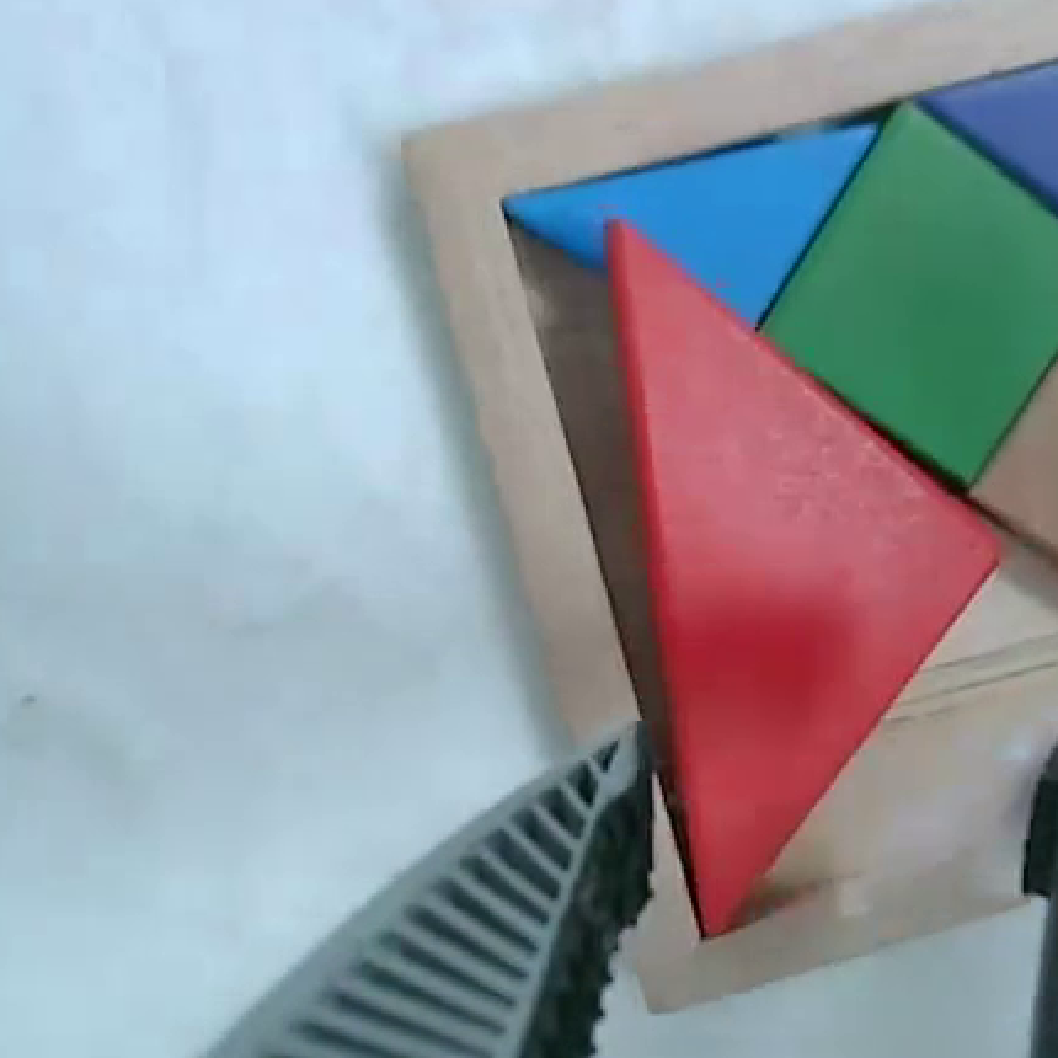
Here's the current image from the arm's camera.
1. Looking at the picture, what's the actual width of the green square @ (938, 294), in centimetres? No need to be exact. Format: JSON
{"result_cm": 3}
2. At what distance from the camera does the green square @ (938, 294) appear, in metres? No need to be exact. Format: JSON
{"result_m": 0.13}
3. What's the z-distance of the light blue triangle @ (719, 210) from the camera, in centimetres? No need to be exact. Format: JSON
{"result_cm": 13}
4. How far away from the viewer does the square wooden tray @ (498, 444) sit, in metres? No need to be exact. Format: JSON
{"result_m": 0.13}
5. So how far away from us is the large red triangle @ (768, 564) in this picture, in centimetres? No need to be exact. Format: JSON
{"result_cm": 14}
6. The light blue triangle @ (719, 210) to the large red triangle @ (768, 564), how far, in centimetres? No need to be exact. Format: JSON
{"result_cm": 4}
